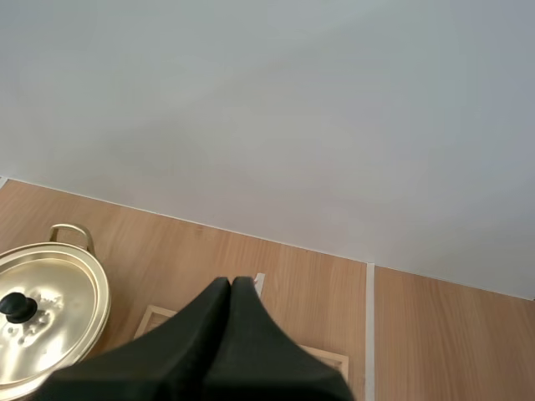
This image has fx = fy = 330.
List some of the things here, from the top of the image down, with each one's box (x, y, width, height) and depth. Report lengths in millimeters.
- gold metal pot: [0, 224, 110, 177], 359 mm
- wooden tray: [134, 305, 215, 77], 414 mm

